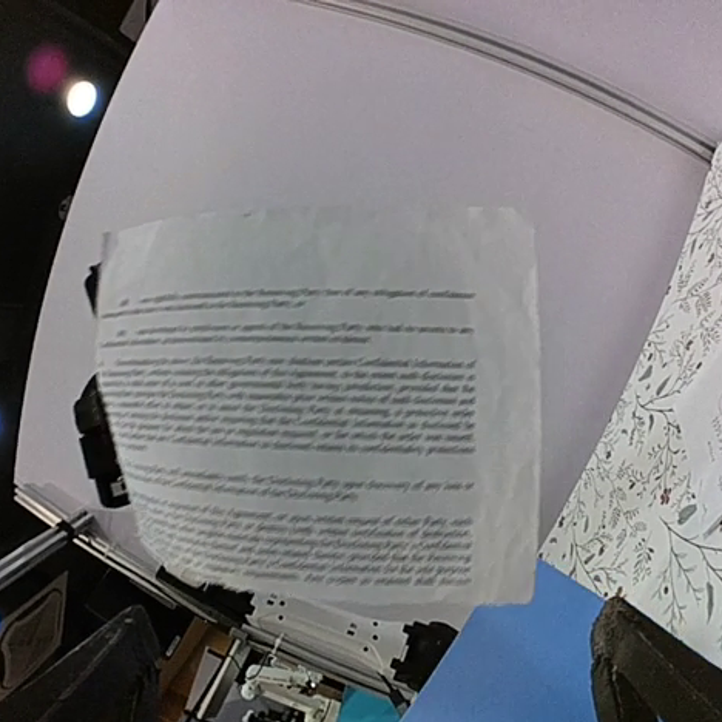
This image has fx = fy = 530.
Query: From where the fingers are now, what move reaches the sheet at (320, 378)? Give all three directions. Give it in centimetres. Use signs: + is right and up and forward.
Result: -1.8, 0.5, 10.7
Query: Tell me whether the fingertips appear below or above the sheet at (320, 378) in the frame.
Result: below
